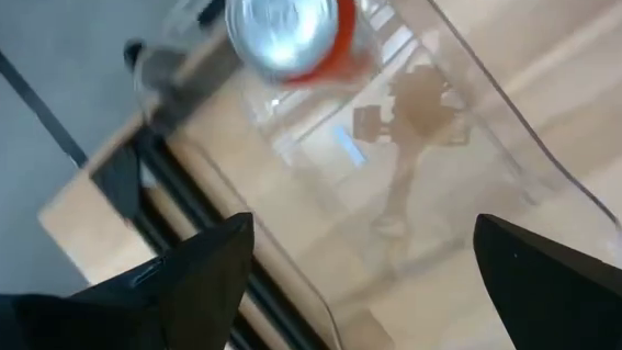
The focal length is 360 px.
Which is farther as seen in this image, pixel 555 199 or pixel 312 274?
pixel 312 274

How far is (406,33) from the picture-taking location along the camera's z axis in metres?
0.266

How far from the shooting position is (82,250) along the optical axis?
1.304 feet

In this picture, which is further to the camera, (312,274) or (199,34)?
(312,274)

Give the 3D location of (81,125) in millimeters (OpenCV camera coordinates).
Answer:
(-804, -173, 1255)

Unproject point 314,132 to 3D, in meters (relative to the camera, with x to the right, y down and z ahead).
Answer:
(0.003, -0.036, 0.302)

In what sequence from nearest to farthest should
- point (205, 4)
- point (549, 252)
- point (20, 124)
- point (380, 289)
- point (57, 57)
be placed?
point (549, 252) < point (205, 4) < point (380, 289) < point (57, 57) < point (20, 124)

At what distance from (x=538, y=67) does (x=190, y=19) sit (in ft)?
0.916

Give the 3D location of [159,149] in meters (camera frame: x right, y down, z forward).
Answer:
(-0.138, -0.023, 0.326)

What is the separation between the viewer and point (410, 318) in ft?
1.059

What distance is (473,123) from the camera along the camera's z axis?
26.9cm

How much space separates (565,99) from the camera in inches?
9.80

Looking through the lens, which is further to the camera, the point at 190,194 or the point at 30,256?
the point at 30,256

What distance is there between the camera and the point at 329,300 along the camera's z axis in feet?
1.111

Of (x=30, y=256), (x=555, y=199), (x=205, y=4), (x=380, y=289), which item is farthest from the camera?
(x=30, y=256)

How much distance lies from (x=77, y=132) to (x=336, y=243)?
1.291m

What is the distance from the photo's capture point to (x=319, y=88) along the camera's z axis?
0.292m

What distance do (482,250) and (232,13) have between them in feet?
0.493

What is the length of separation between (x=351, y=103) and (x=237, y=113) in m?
0.102

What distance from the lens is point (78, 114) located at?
49.18 inches

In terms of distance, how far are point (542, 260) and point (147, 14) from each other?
1.252 metres

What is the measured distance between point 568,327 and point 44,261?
1.845m

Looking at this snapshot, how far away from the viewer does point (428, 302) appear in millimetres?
315
